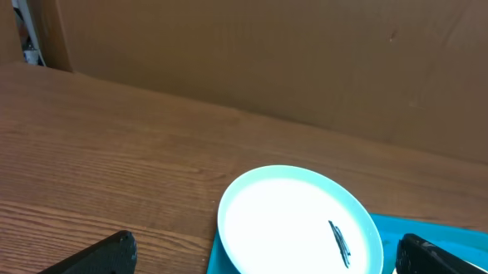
The tray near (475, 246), left of the hand or right of it? Reply in plain English.
My answer: right.

Tell me the distance between the camera and the tray. Measure in centimeters. Reply in plain English.
37.3 centimetres.

